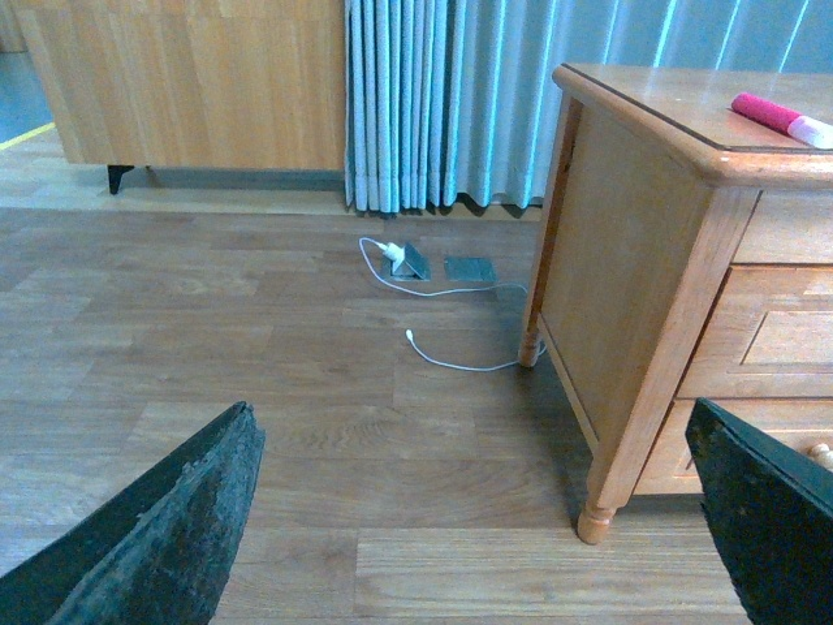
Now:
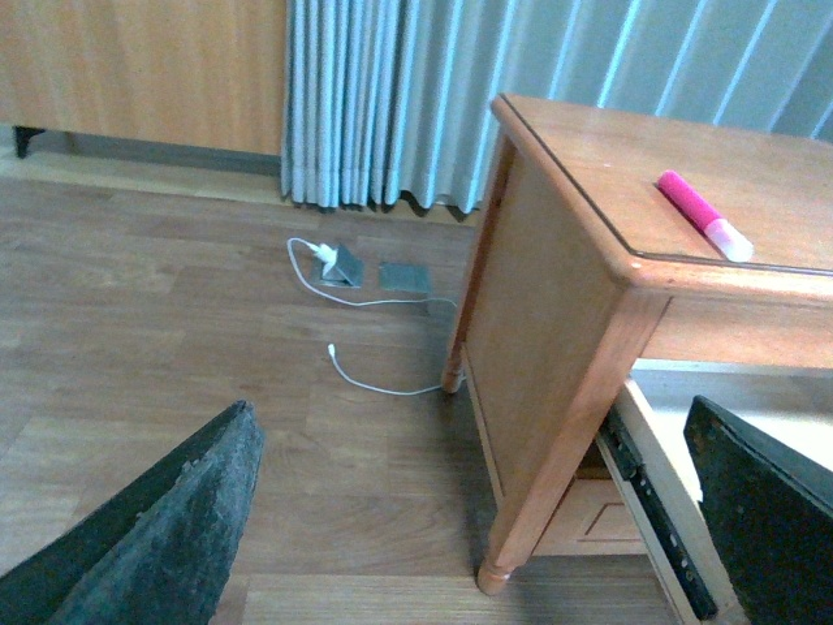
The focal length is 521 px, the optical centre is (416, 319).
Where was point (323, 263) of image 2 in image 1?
[391, 261]
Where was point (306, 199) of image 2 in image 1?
[369, 207]
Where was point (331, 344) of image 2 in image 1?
[408, 330]
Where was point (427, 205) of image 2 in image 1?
[484, 203]
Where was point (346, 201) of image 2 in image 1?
[407, 205]
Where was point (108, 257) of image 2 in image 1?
[197, 269]
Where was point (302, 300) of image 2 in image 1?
[376, 294]
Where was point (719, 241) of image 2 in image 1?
[804, 134]
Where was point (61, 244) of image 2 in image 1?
[156, 261]
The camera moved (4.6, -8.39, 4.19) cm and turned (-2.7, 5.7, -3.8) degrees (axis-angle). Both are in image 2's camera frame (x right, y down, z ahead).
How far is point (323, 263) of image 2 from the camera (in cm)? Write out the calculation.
Same point in image 1: (391, 261)
Lens distortion: small
Corrected for the turn = (391, 261) rotated by (2.7, -5.7, 3.8) degrees = (343, 232)
Shift in y = 232 - 263 = -31 px
Pixels from centre = 232 - 319 = -87 px
Depth = (focal length * move down - pixels from centre * move ahead) / shift = (521 * (-8.39) - (-87) * 4.19) / (-31) = (-4371.19 - (-364.53)) / (-31) = -4006.66 / (-31) = 129.2 cm
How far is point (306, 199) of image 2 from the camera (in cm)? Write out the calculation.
Same point in image 1: (369, 207)
Lens distortion: small
Corrected for the turn = (369, 207) rotated by (2.7, -5.7, 3.8) degrees = (324, 175)
Shift in y = 175 - 199 = -24 px
Pixels from centre = 175 - 319 = -144 px
Depth = (focal length * move down - pixels from centre * move ahead) / shift = (521 * (-8.39) - (-144) * 4.19) / (-24) = (-4371.19 - (-603.36)) / (-24) = -3767.83 / (-24) = 157.0 cm
